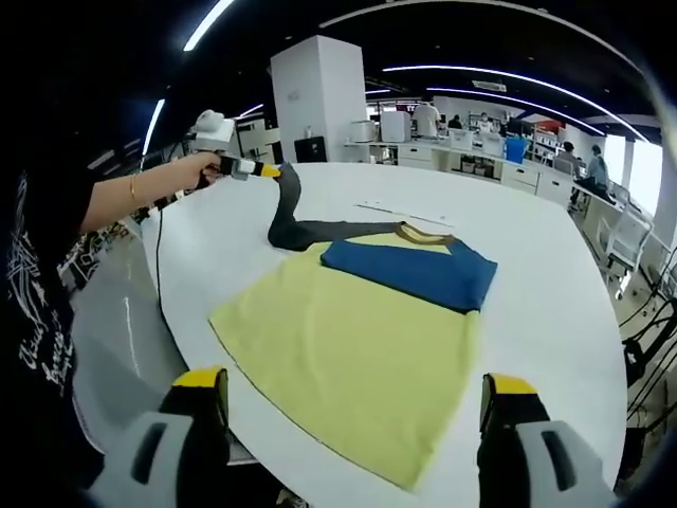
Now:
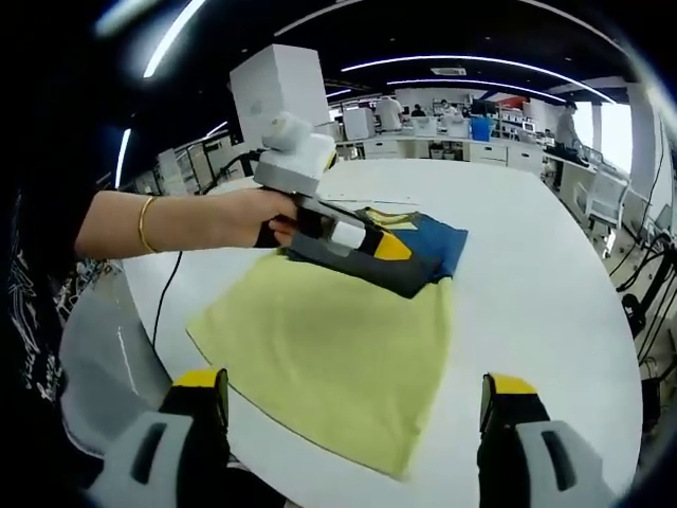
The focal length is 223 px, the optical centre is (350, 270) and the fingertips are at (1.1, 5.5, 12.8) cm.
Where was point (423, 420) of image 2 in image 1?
[437, 442]
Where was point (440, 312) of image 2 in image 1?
[465, 344]
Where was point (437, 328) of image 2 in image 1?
[460, 359]
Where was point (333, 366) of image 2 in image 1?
[358, 379]
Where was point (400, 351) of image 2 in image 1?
[423, 375]
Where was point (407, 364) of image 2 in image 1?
[428, 388]
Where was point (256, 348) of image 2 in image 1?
[282, 350]
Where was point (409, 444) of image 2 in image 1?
[422, 461]
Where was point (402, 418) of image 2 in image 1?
[417, 437]
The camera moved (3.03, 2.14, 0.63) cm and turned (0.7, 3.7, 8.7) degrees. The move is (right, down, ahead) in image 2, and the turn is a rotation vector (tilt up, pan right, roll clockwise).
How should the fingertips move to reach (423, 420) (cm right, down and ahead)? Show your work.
Match in image 1: (437, 442)
Lens distortion: too large to triangulate
Depth by eye: about 15.2 cm
Right of the camera: about 6.3 cm
Down from the camera: about 12.8 cm
Offset = (right, down, depth) - fingertips = (6.3, 12.8, 15.2) - (1.1, 5.5, 12.8) = (5.2, 7.3, 2.4) cm
Between the fingers? no
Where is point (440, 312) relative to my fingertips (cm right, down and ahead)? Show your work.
Match in image 1: (465, 344)
Lens distortion: too large to triangulate
Depth by eye: about 24.4 cm
Right of the camera: about 10.6 cm
Down from the camera: about 5.0 cm
Offset = (right, down, depth) - fingertips = (10.6, 5.0, 24.4) - (1.1, 5.5, 12.8) = (9.5, -0.5, 11.6) cm
Between the fingers? no
